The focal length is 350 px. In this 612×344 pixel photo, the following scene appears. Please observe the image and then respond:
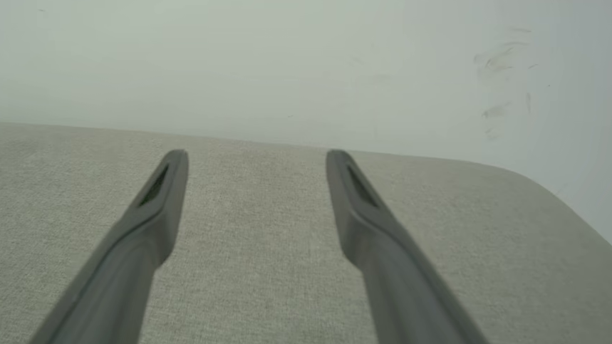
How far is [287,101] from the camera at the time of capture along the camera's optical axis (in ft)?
2.15

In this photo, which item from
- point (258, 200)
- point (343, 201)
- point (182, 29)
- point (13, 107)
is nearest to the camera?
point (343, 201)

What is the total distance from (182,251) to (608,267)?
1.300 feet

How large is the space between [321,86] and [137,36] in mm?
354

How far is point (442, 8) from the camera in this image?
59.0cm

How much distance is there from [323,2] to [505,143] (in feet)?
1.44

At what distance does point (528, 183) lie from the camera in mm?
512

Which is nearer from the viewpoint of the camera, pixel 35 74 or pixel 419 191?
pixel 419 191

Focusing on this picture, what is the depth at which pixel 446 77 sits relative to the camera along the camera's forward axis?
0.65 metres

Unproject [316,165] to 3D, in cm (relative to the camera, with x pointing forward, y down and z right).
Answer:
(45.8, -0.9, 1.3)

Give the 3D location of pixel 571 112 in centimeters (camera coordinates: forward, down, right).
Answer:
(68.8, -11.1, 48.1)

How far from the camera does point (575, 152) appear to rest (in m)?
0.73

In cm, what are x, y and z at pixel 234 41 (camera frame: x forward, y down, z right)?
(59.6, -23.6, -12.8)

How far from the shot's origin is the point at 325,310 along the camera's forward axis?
0.27 metres

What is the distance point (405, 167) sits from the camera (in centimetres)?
48.4

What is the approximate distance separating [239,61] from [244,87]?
51 mm

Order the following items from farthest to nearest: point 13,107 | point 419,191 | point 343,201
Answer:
point 13,107, point 419,191, point 343,201

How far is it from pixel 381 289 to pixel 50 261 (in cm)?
29.1

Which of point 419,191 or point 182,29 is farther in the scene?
point 182,29

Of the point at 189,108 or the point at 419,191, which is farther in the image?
the point at 189,108

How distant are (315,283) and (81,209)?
0.23 m

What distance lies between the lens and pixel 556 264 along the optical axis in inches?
14.10

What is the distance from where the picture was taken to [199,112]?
65.9cm
